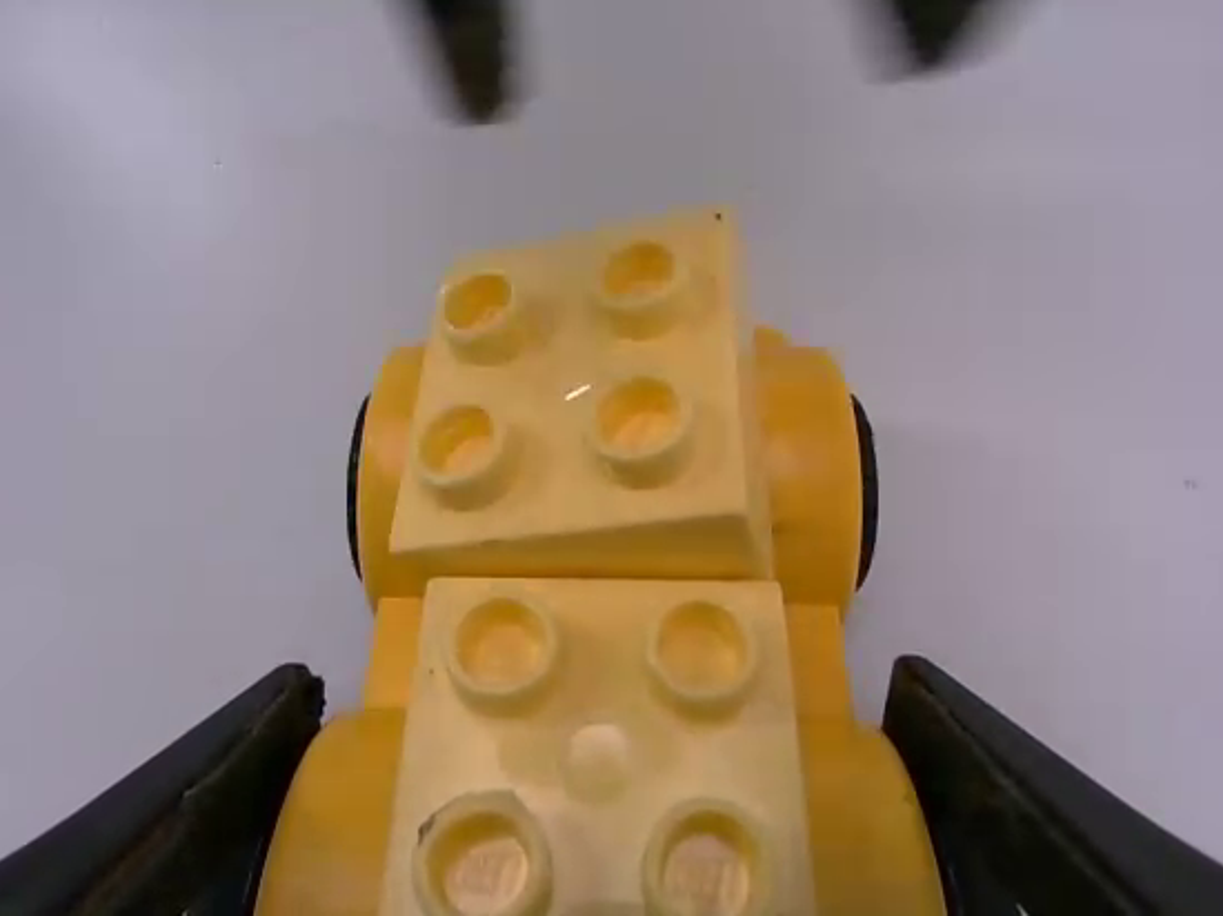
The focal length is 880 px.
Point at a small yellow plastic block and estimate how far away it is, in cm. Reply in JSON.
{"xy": [603, 732], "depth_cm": 7.2}
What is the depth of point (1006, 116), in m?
0.18
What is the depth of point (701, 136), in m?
0.18
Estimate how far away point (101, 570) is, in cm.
12.5
